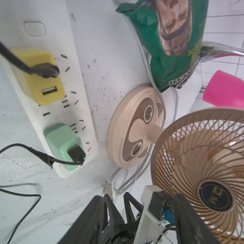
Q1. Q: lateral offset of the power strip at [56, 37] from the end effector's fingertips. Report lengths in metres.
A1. left 0.089

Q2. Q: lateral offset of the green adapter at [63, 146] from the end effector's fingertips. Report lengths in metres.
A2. left 0.078

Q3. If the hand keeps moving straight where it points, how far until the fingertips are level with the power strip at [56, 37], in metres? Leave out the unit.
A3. 0.130

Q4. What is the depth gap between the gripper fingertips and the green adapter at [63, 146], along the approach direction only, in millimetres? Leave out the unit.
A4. 70

